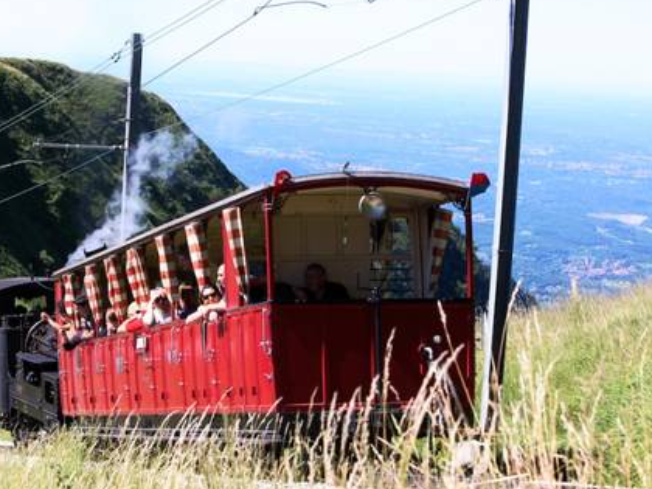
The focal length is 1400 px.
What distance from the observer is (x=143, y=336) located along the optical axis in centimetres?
1715

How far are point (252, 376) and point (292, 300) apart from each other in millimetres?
912

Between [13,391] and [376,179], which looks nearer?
[376,179]

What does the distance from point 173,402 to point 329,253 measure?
105 inches

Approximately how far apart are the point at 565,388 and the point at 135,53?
15.6 metres

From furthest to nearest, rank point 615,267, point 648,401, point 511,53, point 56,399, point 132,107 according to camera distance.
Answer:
point 132,107
point 56,399
point 615,267
point 511,53
point 648,401

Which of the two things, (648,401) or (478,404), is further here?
(478,404)

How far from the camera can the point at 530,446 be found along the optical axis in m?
5.45

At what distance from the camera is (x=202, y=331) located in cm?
1529

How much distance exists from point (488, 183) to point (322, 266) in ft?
6.56

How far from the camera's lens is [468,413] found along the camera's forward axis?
50.4 ft

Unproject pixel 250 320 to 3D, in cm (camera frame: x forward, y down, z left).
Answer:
(1432, 78, 77)

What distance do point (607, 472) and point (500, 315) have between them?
5.26 m

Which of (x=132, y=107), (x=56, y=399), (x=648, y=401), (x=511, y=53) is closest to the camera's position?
(x=648, y=401)

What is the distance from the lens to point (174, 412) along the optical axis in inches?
630

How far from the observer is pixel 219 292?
49.8 ft

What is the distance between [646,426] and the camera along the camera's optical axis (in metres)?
6.01

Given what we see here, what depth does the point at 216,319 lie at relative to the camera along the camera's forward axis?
14.9 metres

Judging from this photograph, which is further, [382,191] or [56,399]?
[56,399]

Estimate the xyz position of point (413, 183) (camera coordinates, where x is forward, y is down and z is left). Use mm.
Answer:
(14953, -646, -935)

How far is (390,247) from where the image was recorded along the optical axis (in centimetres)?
1547

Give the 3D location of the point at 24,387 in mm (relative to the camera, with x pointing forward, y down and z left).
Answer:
(24305, 2495, 5272)

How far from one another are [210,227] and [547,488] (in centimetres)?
990
